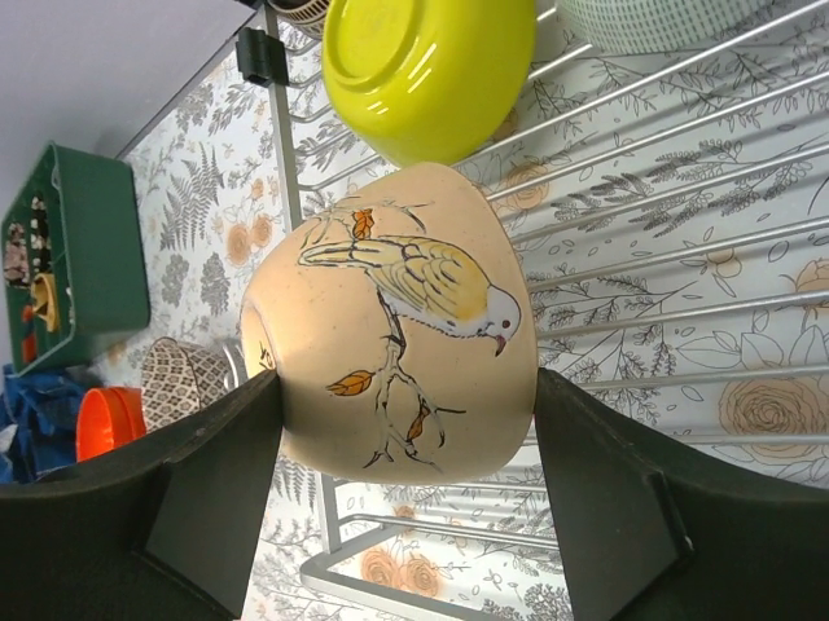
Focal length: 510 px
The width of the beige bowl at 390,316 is 7 cm.
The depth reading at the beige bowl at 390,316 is 13 cm.
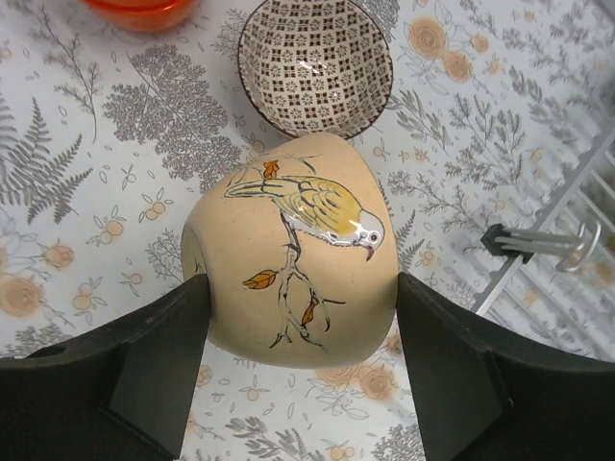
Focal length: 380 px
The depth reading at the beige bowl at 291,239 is 13 cm.
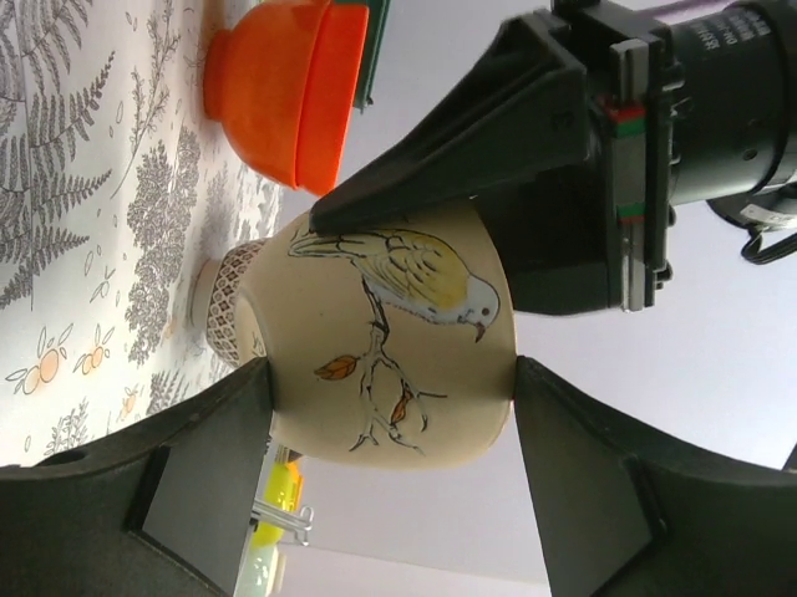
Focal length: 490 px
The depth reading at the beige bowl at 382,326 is 13 cm.
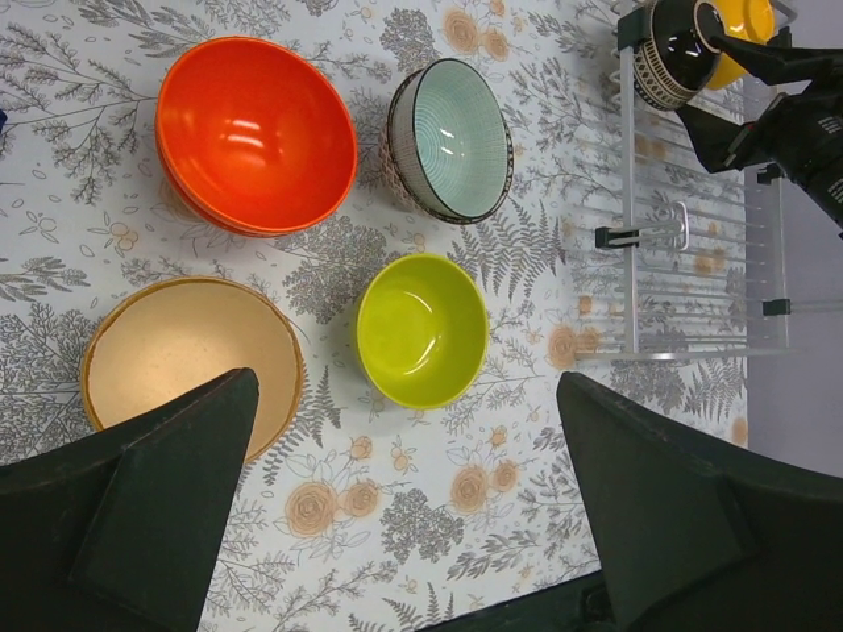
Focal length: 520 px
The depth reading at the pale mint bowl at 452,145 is 40 cm.
